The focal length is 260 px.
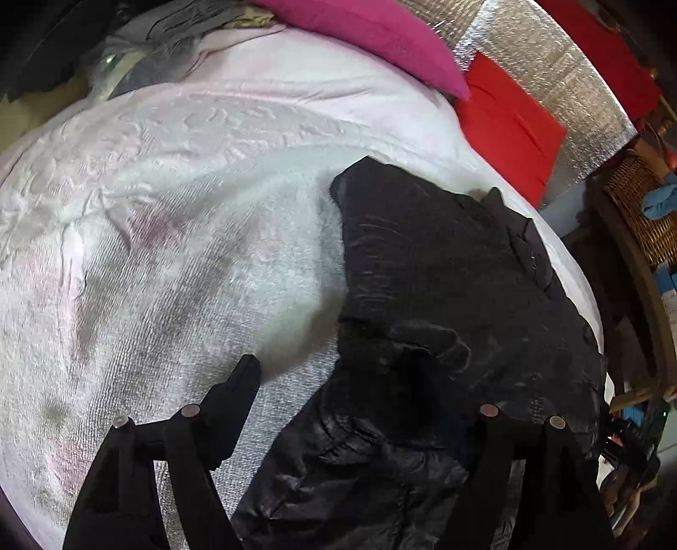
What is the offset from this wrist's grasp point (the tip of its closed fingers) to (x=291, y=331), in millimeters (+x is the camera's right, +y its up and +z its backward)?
(-23, 14, -1)

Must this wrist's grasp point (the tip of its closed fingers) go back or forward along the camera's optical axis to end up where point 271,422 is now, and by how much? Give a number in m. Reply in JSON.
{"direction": "back", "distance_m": 0.023}

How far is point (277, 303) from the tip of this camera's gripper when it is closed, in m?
0.04

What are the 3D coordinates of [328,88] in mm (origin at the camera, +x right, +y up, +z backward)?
(-13, 291, -292)

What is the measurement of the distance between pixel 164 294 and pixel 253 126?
0.19 metres

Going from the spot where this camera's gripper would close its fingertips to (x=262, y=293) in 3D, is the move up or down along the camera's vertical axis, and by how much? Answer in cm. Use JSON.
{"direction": "up", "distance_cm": 3.3}

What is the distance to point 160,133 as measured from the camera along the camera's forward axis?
0.527ft

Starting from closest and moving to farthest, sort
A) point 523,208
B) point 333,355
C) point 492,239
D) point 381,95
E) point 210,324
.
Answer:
point 210,324 < point 333,355 < point 492,239 < point 381,95 < point 523,208

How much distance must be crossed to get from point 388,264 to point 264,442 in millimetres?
105

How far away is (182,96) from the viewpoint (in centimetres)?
20.0

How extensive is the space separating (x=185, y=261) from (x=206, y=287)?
0.02 metres

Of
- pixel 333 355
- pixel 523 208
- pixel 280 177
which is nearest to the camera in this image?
pixel 333 355

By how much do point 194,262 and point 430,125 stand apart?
1.296 ft

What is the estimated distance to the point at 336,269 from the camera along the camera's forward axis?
0.16m

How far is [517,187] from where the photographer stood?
1.785ft

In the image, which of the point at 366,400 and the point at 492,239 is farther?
the point at 492,239

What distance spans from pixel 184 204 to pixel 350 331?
4.85 inches

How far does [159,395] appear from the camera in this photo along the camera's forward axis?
0.09 meters

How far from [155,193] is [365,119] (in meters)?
0.30

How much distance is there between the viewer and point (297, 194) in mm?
176

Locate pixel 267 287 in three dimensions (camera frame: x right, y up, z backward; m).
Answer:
(-0.037, 0.001, -0.136)

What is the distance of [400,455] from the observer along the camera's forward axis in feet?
0.29

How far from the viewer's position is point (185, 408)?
6.9 cm

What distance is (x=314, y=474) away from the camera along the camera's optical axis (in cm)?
8.3

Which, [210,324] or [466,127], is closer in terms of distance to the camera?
[210,324]

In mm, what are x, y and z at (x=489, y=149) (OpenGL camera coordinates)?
(387, 357, -507)

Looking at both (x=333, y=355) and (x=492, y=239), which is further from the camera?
(x=492, y=239)
